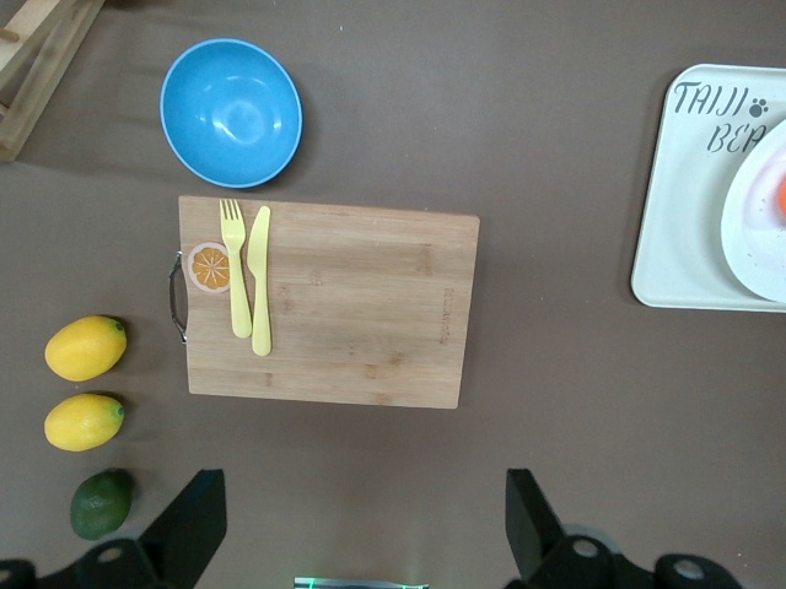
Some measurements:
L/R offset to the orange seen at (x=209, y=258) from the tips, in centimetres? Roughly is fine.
20 centimetres to the left
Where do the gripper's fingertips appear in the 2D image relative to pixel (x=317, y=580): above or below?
Above
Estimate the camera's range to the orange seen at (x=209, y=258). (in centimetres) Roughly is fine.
Roughly 52 centimetres
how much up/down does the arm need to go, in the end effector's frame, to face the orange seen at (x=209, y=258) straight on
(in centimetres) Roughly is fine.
8 centimetres up
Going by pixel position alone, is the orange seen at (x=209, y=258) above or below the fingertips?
Above
